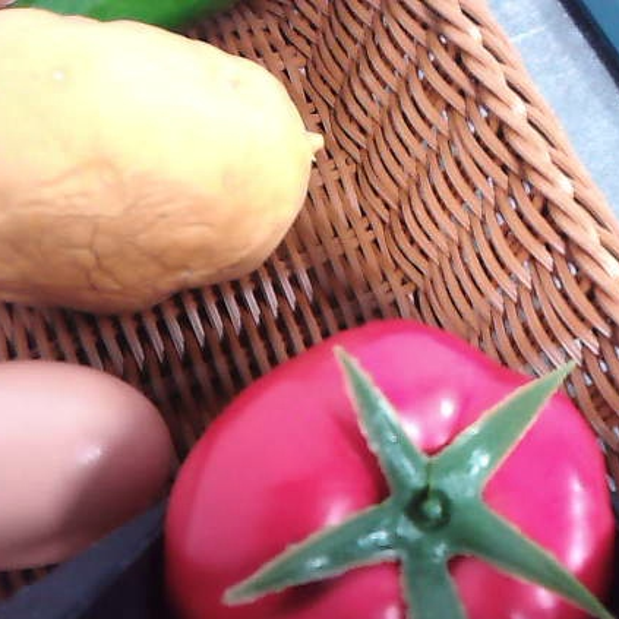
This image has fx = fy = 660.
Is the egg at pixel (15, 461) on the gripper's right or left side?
Left.
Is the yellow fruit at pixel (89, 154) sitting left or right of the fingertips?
Left.
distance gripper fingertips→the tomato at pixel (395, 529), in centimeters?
2.3 centimeters.
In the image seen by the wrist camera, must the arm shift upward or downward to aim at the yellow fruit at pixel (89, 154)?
Up.
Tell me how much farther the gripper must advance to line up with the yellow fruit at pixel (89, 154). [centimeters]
3.3 centimeters.
